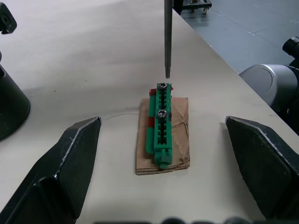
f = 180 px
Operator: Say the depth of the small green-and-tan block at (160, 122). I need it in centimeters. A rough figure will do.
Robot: 10
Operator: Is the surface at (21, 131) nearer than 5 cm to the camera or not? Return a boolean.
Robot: false
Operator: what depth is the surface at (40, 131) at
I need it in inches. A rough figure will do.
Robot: 4
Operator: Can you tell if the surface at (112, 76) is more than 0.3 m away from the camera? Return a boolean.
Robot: false
